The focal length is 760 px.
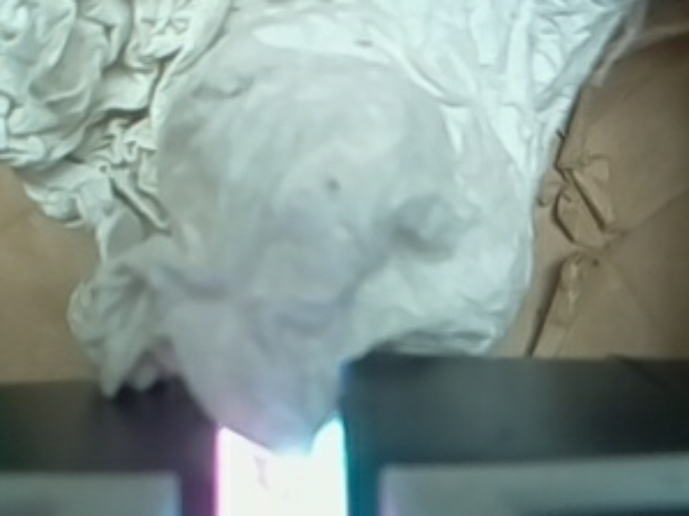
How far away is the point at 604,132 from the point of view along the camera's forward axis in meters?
0.204

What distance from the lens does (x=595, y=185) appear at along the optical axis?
20.5 cm

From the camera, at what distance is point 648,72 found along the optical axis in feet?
0.666

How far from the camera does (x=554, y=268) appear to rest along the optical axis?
0.207 metres

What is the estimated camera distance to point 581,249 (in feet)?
0.681

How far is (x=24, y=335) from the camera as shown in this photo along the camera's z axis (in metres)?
0.190

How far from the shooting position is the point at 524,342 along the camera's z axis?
0.682 feet

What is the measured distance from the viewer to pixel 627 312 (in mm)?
211
